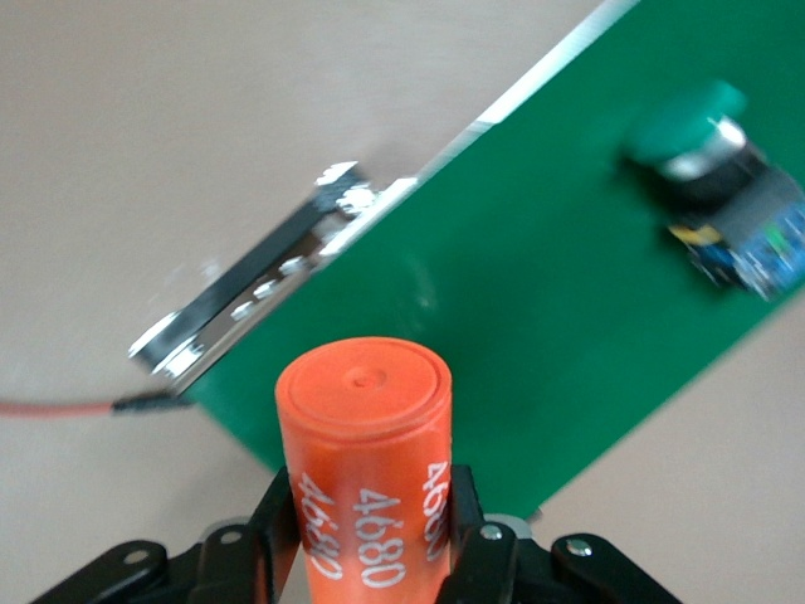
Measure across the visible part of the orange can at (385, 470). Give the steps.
True size ≈ 4.1 cm
Edges: (289, 470), (449, 470)
Apparent size = 449 - 289 = 160 px
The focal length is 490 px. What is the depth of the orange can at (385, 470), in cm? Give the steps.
Distance from the camera = focal length × true size / apparent size = 490 × 4.1 / 160 = 12.6 cm
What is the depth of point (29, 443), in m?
0.272
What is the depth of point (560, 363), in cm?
21.1
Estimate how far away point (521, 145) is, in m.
0.191
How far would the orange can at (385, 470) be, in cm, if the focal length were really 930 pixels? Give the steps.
Distance from the camera = focal length × true size / apparent size = 930 × 4.1 / 160 = 23.8 cm
